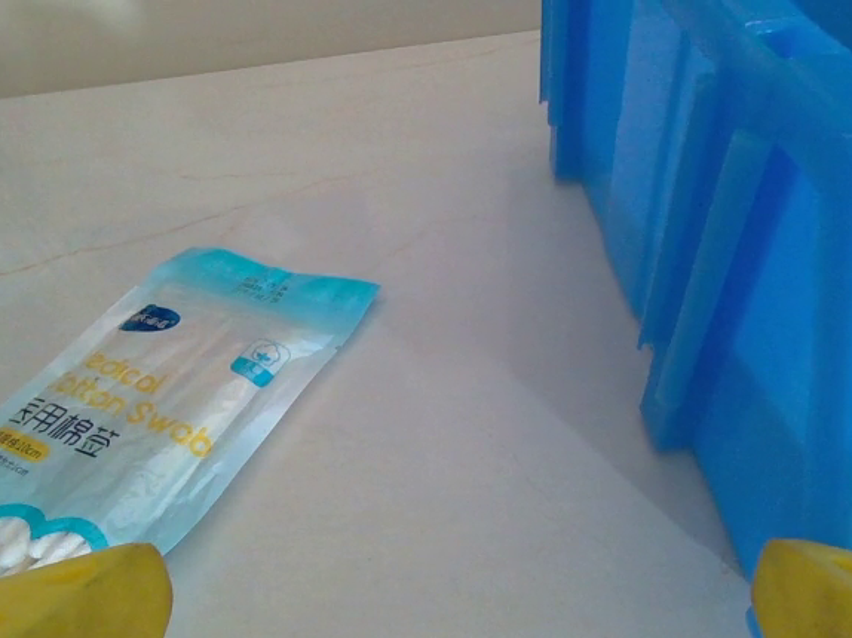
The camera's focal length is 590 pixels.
| horizontal and vertical TCP correction for the translucent blue tray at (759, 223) (cm) | right 5.4, then up 4.8 |
| end effector to the pale blue-white cotton swab packet axial (cm) | 8.2 |
| left or right from the jaws to the pale blue-white cotton swab packet | left |
| measured depth of the translucent blue tray (cm) | 10.5 |
